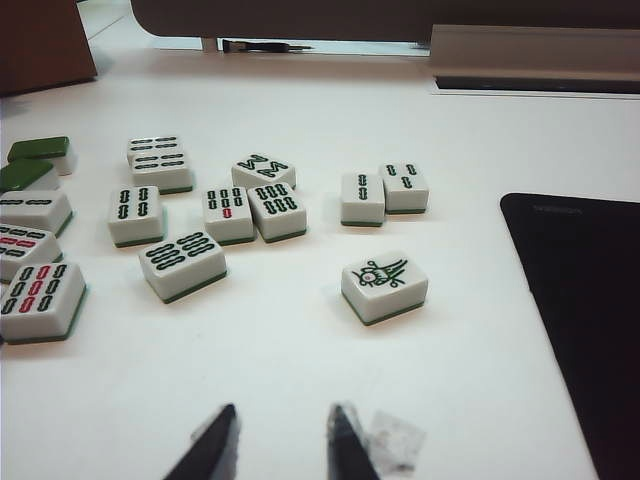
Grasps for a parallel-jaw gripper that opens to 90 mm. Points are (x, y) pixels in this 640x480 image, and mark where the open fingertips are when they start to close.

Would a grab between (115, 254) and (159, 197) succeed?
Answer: Yes

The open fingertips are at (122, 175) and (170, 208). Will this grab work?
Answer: No

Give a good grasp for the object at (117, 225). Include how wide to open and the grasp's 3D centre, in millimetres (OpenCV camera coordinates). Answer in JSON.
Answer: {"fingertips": [[98, 227], [180, 216]], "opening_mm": 56, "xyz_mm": [-138, -14, 334]}

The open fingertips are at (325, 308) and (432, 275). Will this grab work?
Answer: Yes

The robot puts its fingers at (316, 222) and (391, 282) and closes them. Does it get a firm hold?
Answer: No

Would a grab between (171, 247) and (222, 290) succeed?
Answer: Yes

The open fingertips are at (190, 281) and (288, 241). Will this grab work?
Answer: No

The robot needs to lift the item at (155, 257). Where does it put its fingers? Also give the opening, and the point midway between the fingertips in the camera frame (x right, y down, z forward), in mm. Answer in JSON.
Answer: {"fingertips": [[125, 293], [234, 250]], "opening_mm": 72, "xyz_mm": [-93, 19, 292]}

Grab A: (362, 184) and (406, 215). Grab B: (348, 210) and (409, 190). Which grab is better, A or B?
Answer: A

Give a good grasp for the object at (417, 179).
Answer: [[327, 194], [435, 197]]

